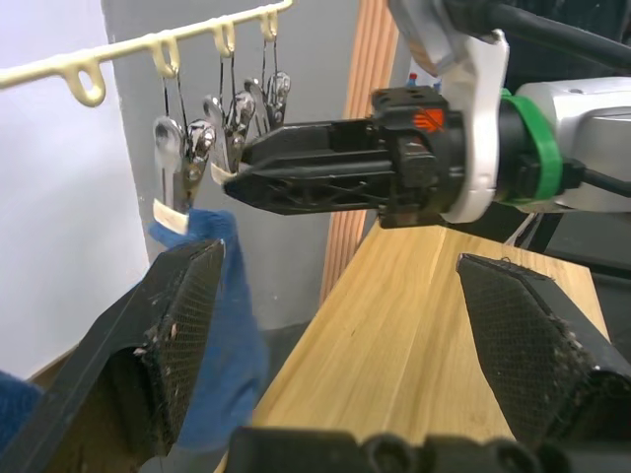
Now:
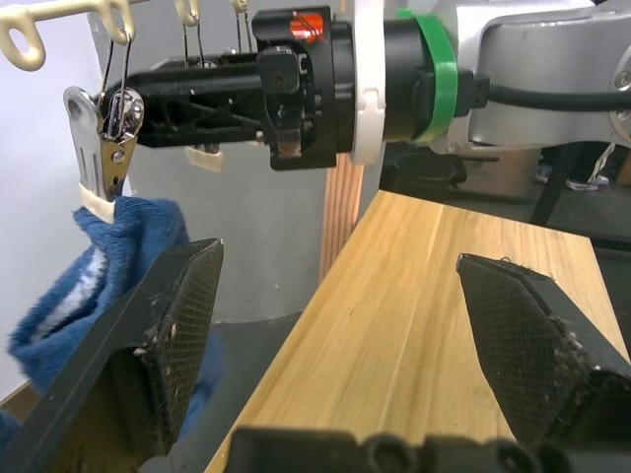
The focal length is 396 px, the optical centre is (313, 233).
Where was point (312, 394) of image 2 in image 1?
[312, 414]
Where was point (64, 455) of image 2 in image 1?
on the gripper
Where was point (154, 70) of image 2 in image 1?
moved
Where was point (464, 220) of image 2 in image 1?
[467, 244]
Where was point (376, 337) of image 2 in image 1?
[376, 359]
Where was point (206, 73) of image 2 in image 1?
moved
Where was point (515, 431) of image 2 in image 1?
on the gripper
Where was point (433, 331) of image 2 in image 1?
[432, 356]
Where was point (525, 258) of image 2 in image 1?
hidden
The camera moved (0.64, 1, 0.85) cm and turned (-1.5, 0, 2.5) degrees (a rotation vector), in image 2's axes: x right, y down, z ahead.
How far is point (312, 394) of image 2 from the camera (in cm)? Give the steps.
Match in image 1: (312, 414)
Lens distortion: small
With the camera's turn undone = (312, 414) rotated by (1.5, 0, -2.5) degrees = (320, 401)
Disparity in x = 320 - 312 = 8 px, too small to triangulate
Depth ~ 30.8 cm
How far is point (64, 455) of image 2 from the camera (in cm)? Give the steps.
Match in image 1: it moves with the camera, so can't triangulate
Depth ~ 5.4 cm
